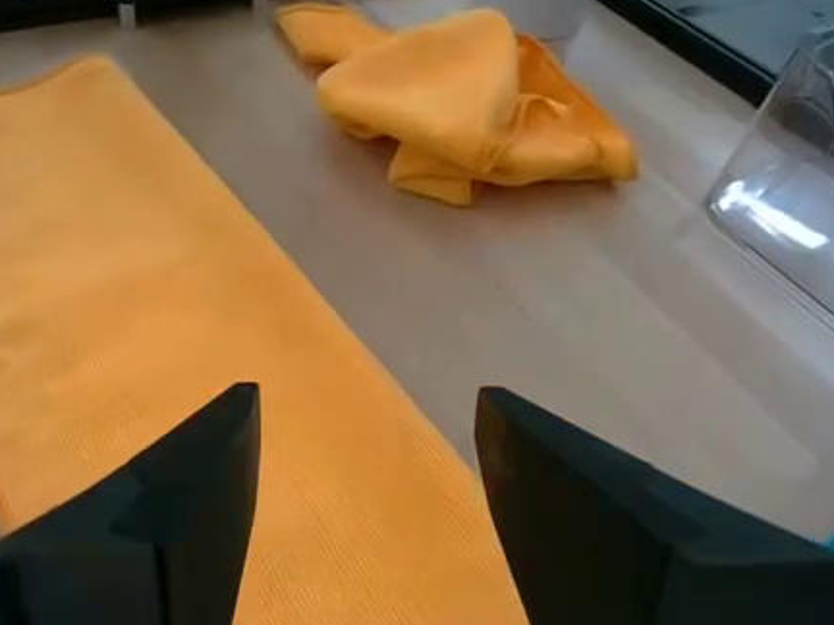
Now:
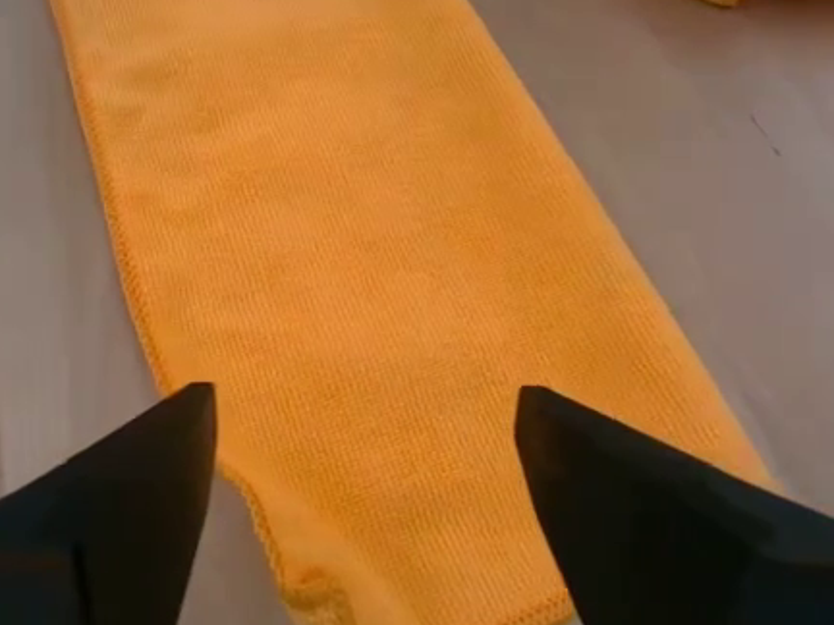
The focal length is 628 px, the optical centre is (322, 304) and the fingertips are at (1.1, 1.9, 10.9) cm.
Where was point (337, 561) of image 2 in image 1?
out of view
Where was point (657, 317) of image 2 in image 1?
[447, 459]
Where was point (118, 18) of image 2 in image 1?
out of view
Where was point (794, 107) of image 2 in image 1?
[526, 274]
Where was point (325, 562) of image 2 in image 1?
out of view
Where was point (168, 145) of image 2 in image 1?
[31, 391]
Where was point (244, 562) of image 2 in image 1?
out of view
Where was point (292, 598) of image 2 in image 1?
out of view
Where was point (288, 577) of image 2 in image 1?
out of view
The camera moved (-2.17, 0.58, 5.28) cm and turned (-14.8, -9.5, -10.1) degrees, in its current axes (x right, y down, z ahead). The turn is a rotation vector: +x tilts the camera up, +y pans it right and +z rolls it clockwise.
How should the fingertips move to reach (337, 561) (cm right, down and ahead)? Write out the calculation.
Match in image 1: out of view, so can't triangulate
Depth by eye: about 17.6 cm
Right of the camera = (x - centre x) * depth / focal length = (337 - 322) * 17.6 / 628 = 0.4 cm
Down from the camera = (y - centre y) * depth / focal length = (561 - 304) * 17.6 / 628 = 7.2 cm
From the fingertips = (right, down, depth) - fingertips = (0.4, 7.2, 17.6) - (1.1, 1.9, 10.9) = (-0.7, 5.3, 6.7) cm
Between the fingers? no
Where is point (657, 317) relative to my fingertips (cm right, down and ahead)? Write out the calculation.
Match in image 1: (447, 459)
Lens distortion: small
Corrected for the turn = (447, 459) rotated by (14.8, 9.5, 10.1) degrees = (538, 326)
Disparity in x = 538 - 657 = -119 px
Pixels from centre = 538 - 322 = 216 px
Depth = (focal length * move right - pixels from centre * move ahead) / disparity = (628 * (-2.17) - 216 * 5.28) / (-119) = (-1362.76 - 1140.48) / (-119) = -2503.24 / (-119) = 21.0 cm
Right of the camera = (x - centre x) * depth / focal length = (657 - 322) * 21.0 / 628 = 11.2 cm
Down from the camera = (y - centre y) * depth / focal length = (317 - 304) * 21.0 / 628 = 0.4 cm
From the fingertips = (right, down, depth) - fingertips = (11.2, 0.4, 21.0) - (1.1, 1.9, 10.9) = (10.1, -1.5, 10.1) cm
Between the fingers? no
